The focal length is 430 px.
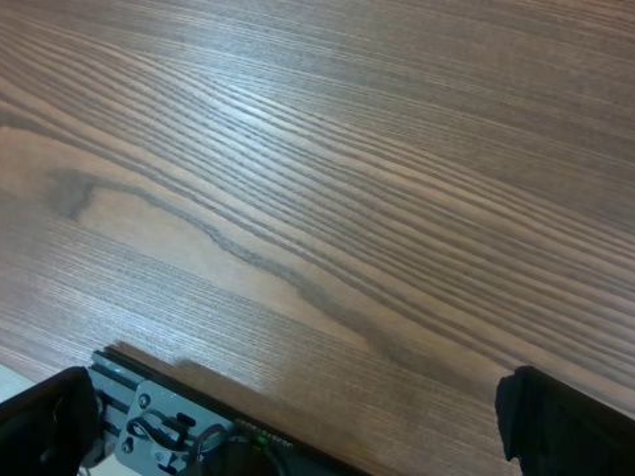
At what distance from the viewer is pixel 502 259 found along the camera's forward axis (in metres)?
0.305

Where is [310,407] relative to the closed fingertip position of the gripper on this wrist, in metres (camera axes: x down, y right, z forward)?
(0.094, -0.002, 0.227)

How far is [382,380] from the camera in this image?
0.315 meters

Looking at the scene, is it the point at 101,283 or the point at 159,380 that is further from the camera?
the point at 101,283

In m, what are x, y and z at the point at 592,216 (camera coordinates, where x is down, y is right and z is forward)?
(-0.015, 0.187, 0.297)

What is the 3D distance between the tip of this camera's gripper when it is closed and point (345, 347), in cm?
23.1

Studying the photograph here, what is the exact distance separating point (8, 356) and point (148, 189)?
0.196 metres

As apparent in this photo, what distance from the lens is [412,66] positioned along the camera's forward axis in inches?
12.58

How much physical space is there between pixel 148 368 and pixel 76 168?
0.593ft

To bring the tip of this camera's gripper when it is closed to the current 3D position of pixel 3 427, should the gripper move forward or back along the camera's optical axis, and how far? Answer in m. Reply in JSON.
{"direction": "back", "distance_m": 0.029}

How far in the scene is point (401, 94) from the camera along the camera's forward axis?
0.320 m

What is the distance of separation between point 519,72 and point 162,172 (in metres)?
0.281

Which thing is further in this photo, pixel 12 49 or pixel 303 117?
pixel 12 49

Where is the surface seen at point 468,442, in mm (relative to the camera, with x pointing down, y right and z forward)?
(144, 107, 304)

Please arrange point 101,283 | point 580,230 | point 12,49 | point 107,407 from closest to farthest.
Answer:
point 580,230, point 107,407, point 101,283, point 12,49

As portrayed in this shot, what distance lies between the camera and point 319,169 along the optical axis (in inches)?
12.92

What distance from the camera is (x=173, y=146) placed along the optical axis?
0.348 metres

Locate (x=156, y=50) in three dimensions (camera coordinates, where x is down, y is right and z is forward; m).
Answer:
(-0.156, -0.134, 0.353)

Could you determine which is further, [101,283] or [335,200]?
[101,283]

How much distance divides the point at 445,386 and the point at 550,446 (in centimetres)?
24.0

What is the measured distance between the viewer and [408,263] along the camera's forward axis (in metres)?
0.315

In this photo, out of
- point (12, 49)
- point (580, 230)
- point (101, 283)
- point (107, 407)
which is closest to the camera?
point (580, 230)

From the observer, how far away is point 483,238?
0.308m

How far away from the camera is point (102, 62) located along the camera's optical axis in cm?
36.1

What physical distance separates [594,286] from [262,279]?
23.4 centimetres

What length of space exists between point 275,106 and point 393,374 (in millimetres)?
222

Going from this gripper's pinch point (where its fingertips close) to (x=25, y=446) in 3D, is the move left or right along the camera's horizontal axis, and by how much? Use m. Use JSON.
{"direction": "left", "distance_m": 0.047}
